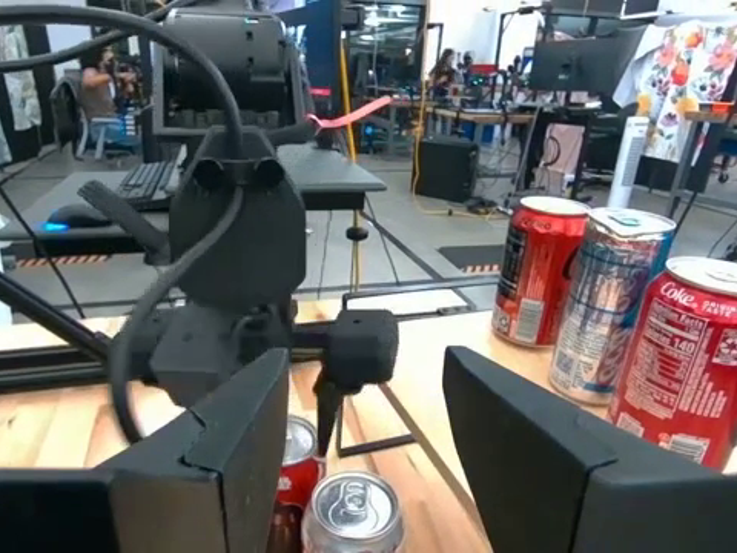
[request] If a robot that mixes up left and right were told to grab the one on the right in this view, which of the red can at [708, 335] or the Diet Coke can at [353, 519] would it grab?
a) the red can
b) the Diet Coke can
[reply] b) the Diet Coke can
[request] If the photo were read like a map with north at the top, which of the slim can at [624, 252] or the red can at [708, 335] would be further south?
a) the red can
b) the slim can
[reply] a) the red can
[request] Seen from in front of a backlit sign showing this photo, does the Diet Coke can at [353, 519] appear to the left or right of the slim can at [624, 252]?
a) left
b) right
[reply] a) left
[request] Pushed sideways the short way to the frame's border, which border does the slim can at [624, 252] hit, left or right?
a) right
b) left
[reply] a) right
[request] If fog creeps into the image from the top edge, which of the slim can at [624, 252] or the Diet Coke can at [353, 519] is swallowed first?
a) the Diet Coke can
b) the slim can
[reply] b) the slim can
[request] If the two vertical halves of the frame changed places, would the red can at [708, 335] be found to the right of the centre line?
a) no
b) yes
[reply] a) no
